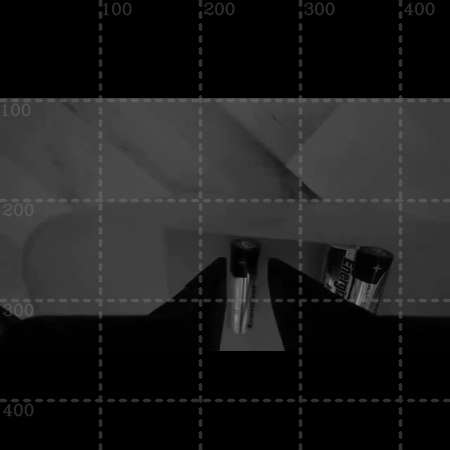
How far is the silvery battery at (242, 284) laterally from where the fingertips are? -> 0.3 centimetres to the left
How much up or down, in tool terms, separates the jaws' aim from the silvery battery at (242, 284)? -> 0.6 centimetres down
